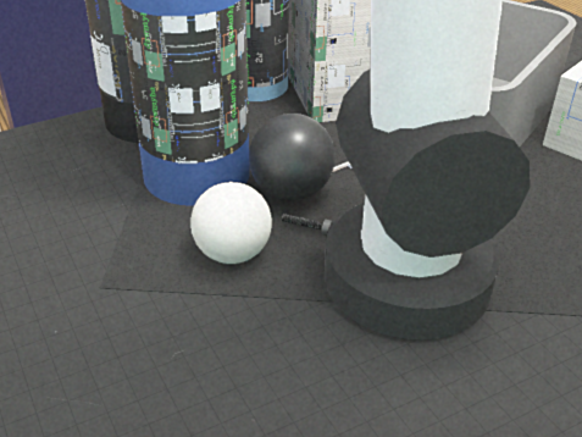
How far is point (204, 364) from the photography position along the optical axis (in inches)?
17.34

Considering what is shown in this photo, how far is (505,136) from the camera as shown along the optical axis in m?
0.38

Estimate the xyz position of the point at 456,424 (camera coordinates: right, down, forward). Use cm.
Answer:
(9.2, 11.5, 41.2)

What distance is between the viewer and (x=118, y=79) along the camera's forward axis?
598 mm

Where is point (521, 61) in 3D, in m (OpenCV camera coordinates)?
(0.221, -0.151, 0.708)

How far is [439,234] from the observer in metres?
0.41

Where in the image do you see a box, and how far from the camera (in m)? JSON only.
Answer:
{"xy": [328, 1], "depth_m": 0.595}

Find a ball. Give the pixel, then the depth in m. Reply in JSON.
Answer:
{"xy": [292, 156], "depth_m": 0.526}

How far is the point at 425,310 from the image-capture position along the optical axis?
1.440 ft

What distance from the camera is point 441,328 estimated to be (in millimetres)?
451

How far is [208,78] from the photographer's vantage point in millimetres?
501

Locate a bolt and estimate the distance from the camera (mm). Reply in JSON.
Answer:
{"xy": [309, 222], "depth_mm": 538}

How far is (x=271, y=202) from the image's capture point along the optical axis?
0.57 metres
